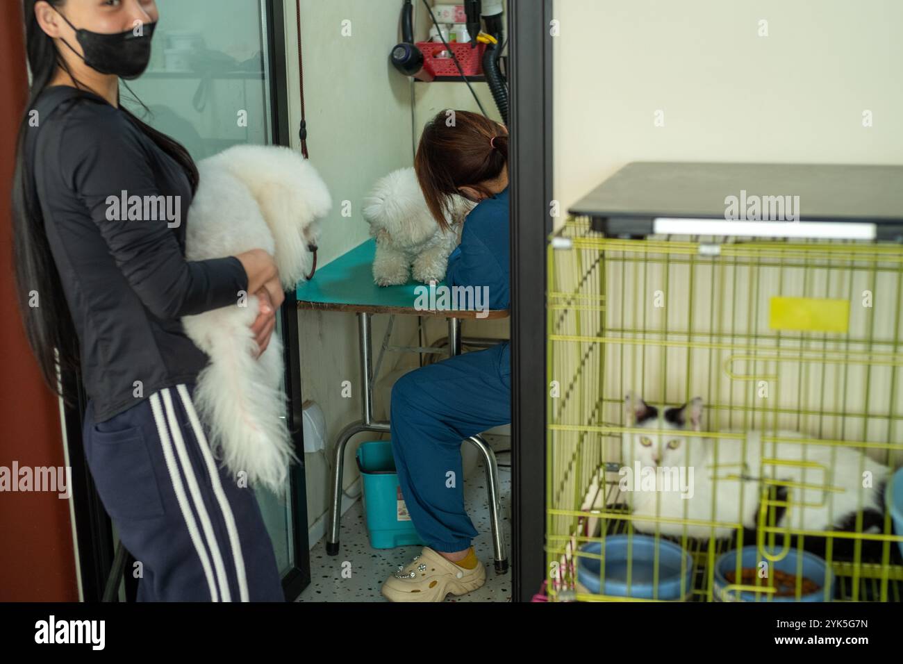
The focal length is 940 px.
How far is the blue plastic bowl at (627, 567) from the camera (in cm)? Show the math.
Edge pixels: (576, 564), (693, 571)
Physical size: about 17.6 cm
Size in pixels = sqrt((693 - 576)^2 + (571 - 564)^2) = 117 px
Distance from the camera = focal length * physical size / size in pixels = 940 * 17.6 / 117 = 141.4 cm
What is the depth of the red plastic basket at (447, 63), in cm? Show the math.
Edge pixels: (416, 46), (484, 46)
Physical size: about 22.6 cm
Size in pixels = 484 - 416 = 68 px
Distance from the camera = focal length * physical size / size in pixels = 940 * 22.6 / 68 = 312.4 cm
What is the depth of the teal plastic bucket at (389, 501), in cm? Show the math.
Edge pixels: (364, 441), (397, 547)
Physical size: about 31.3 cm
Size in pixels = sqrt((397 - 364)^2 + (547 - 441)^2) = 111 px
Distance from the camera = focal length * physical size / size in pixels = 940 * 31.3 / 111 = 265.1 cm
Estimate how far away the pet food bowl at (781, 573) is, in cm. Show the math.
Edge pixels: (713, 575), (834, 575)
Physical size: about 17.5 cm
Size in pixels = 834 - 713 = 121 px
Distance from the camera = focal length * physical size / size in pixels = 940 * 17.5 / 121 = 136.0 cm
